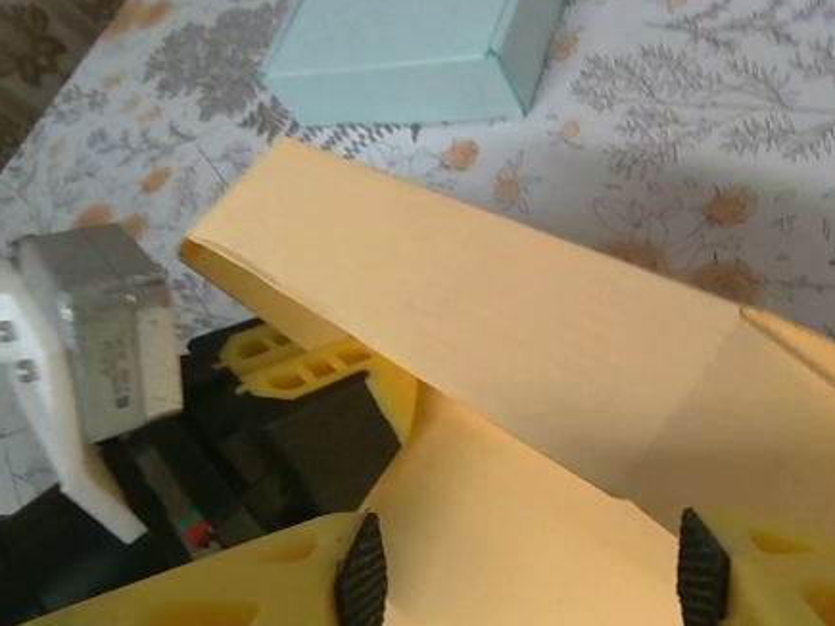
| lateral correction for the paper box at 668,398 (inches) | 0.9 to the right |
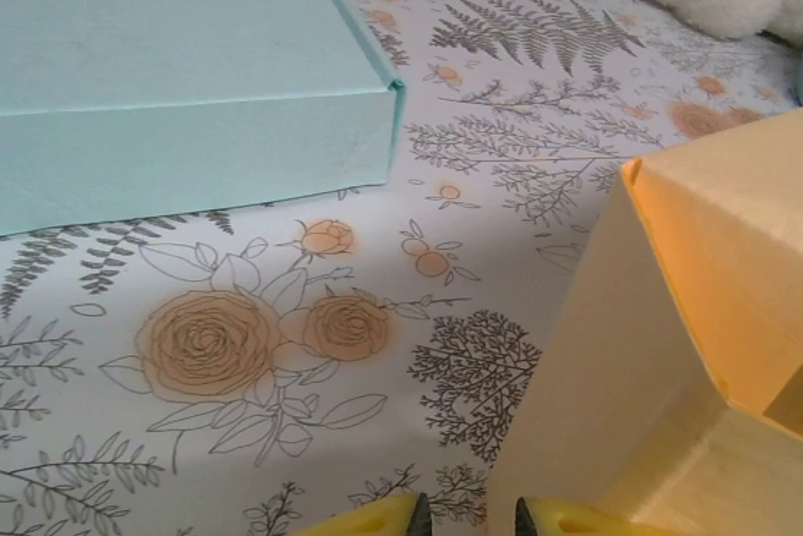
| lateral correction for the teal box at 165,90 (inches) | 3.7 to the left |
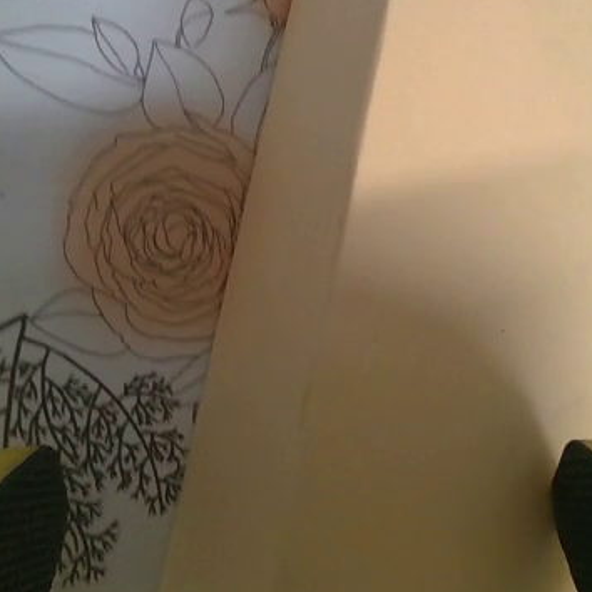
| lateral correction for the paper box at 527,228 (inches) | 1.3 to the right |
